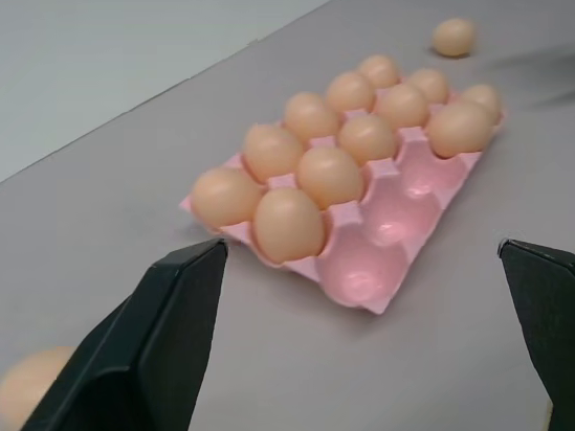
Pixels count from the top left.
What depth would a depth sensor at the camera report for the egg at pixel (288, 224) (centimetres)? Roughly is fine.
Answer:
About 21 centimetres.
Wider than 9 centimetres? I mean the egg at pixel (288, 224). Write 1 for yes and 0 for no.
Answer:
0
